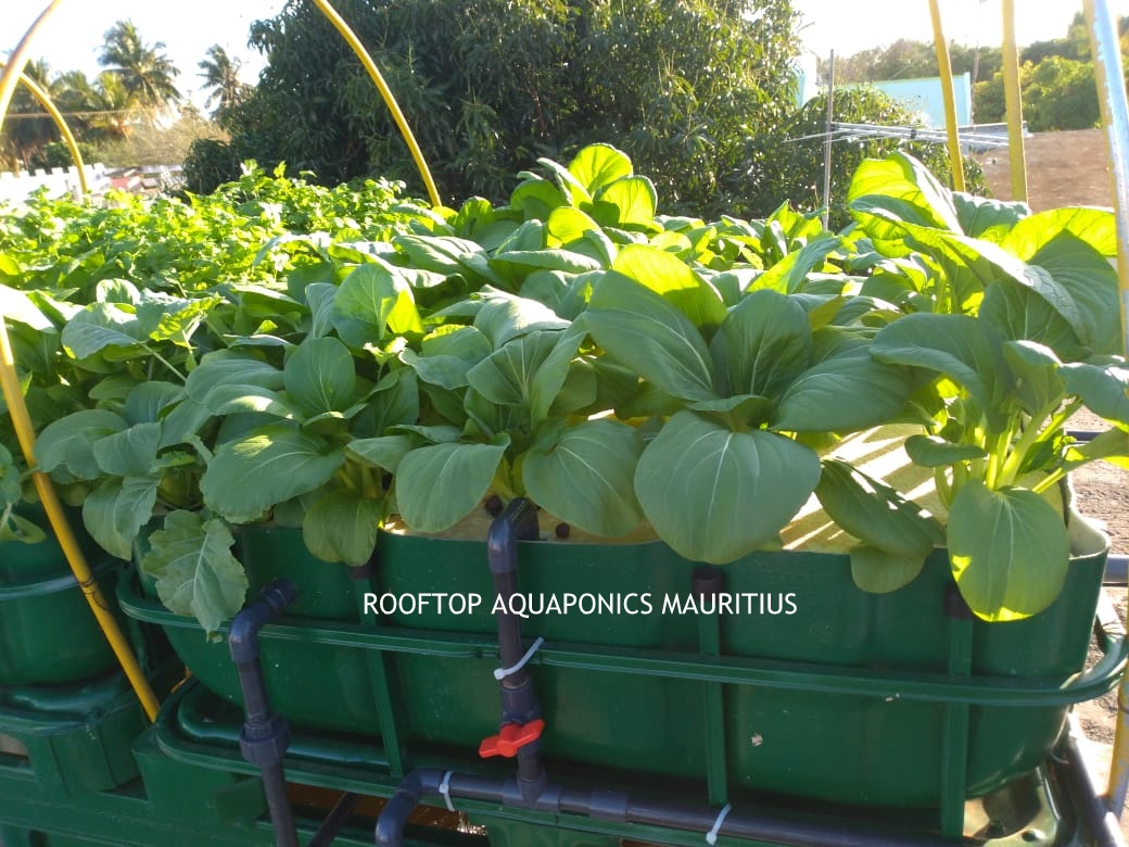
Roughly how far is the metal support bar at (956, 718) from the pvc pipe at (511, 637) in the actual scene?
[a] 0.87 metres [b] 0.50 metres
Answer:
[b] 0.50 metres
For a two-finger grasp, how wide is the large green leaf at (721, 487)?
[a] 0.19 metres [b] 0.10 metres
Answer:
[a] 0.19 metres
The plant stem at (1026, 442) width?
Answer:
0.02 metres.
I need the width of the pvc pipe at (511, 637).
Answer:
0.03 metres.
